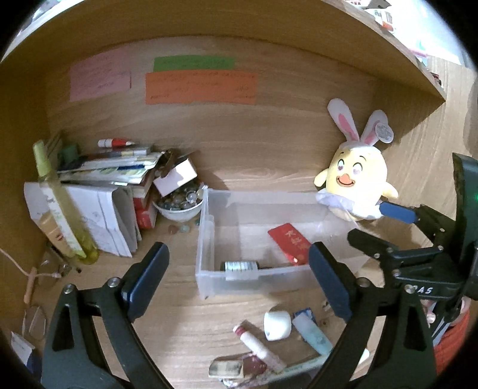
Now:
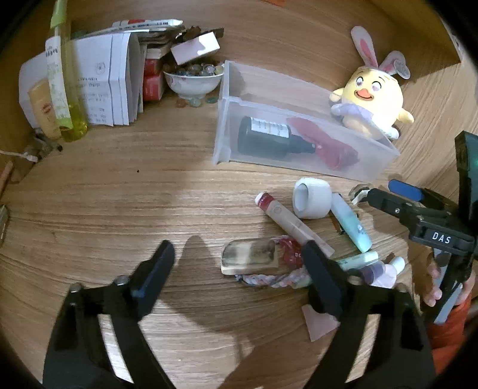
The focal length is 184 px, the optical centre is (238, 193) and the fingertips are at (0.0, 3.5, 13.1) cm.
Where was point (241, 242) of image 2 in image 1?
[221, 361]
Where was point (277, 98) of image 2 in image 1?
[257, 213]
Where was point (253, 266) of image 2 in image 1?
[228, 376]
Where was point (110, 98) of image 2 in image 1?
[112, 238]
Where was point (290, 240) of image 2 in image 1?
[257, 356]
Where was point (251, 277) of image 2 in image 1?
[227, 381]
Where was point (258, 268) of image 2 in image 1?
[231, 378]
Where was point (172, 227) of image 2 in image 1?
[175, 350]
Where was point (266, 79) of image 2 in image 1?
[244, 201]
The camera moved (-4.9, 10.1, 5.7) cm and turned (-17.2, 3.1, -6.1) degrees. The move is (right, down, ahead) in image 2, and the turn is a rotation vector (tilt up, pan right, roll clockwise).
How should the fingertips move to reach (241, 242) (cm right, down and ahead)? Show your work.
In image 1: (221, 361)
Lens distortion: too large to triangulate
Estimated depth ≈ 13.1 cm
Right of the camera = (x − centre x) × depth / focal length = (241 − 238) × 13.1 / 184 = 0.2 cm
Down from the camera = (y − centre y) × depth / focal length = (242 − 193) × 13.1 / 184 = 3.5 cm
From the fingertips = (right, down, depth) − fingertips = (0.2, 3.5, 13.1) − (0.0, 3.5, 13.1) = (0.2, 0.0, 0.0) cm
Would closing now pinch that exact spot? yes
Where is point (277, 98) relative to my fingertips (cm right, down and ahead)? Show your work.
In image 1: (257, 213)
Lens distortion: too large to triangulate
Estimated depth ≈ 28.5 cm
Right of the camera ≈ 6.8 cm
Down from the camera ≈ -16.5 cm
From the fingertips = (right, down, depth) − fingertips = (6.8, -16.5, 28.5) − (0.0, 3.5, 13.1) = (6.8, -20.0, 15.4) cm
Would closing now pinch that exact spot? no
